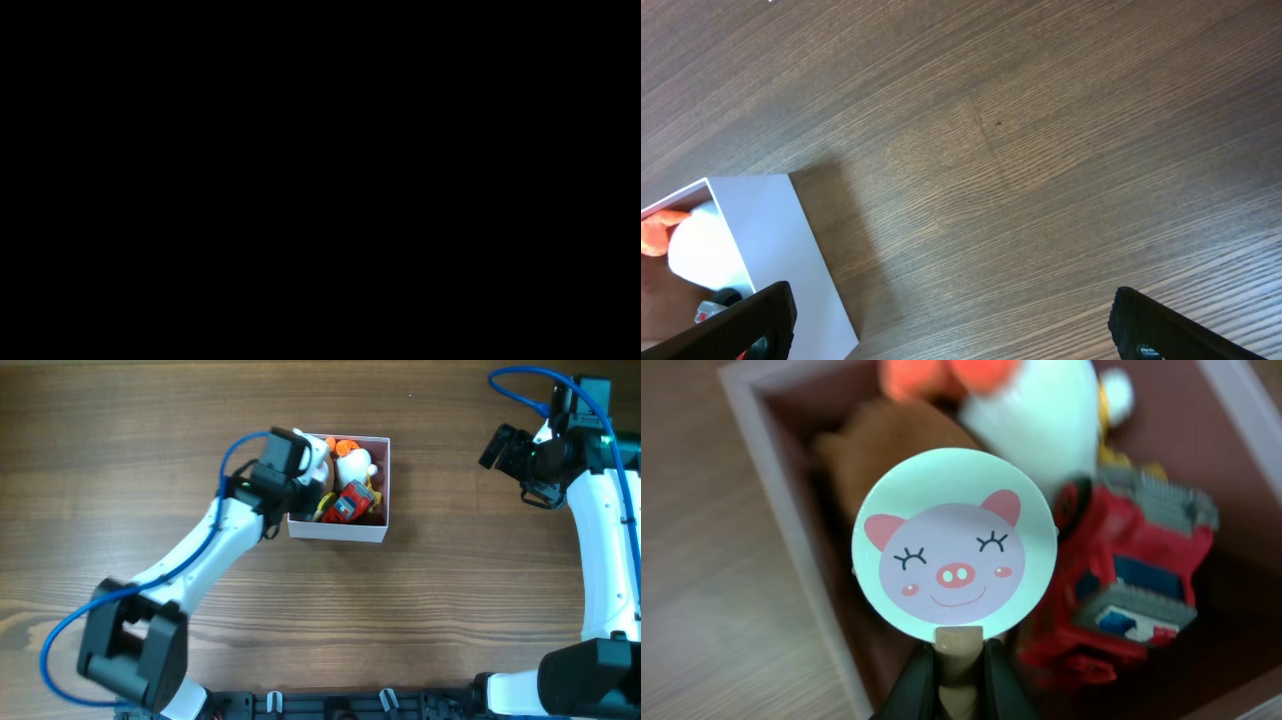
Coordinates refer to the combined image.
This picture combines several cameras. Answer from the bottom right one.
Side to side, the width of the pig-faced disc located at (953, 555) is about 53 mm.
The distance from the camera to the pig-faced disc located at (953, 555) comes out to 83 mm.
